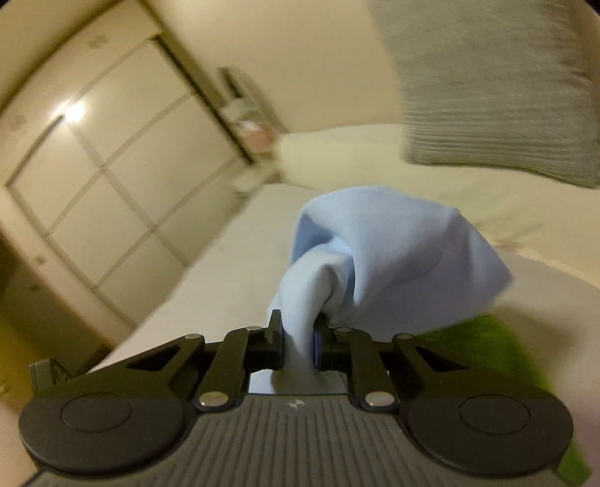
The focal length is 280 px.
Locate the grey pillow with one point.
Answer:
(498, 82)

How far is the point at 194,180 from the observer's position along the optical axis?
6.444ft

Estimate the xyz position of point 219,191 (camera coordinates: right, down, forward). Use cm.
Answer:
(-63.8, -49.7, 206.7)

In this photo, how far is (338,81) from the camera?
756 mm

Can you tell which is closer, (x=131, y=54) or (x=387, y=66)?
(x=387, y=66)

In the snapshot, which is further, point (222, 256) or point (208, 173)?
point (208, 173)

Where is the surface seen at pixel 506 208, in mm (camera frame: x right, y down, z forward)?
(325, -77, 357)

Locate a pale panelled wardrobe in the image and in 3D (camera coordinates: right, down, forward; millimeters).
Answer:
[105, 161], at (-1476, -710, 1636)

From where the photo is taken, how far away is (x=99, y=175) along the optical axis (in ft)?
5.378

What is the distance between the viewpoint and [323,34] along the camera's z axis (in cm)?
62.6

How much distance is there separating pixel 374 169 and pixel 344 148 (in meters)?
0.163

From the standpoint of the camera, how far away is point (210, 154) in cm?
195.9

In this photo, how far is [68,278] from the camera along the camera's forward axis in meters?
1.691

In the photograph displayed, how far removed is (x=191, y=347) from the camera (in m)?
0.083

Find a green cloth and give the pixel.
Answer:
(483, 345)

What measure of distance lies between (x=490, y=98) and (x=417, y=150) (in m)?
0.225

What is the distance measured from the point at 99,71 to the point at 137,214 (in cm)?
126.5

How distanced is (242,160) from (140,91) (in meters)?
1.032

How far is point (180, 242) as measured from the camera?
2045 millimetres

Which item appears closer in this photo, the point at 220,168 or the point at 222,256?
the point at 222,256
